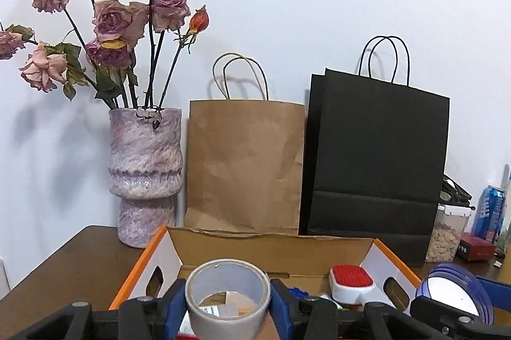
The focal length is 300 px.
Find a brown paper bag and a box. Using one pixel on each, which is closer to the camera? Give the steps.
Brown paper bag: pixel (245, 148), depth: about 49.6 cm
Box: pixel (303, 262), depth: about 44.0 cm
Compare the depths: 44.0 < 49.6
Closer: box
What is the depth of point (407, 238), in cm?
47.2
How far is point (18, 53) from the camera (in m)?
0.503
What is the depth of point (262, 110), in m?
0.480
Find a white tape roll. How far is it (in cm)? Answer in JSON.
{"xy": [216, 276], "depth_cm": 15.9}
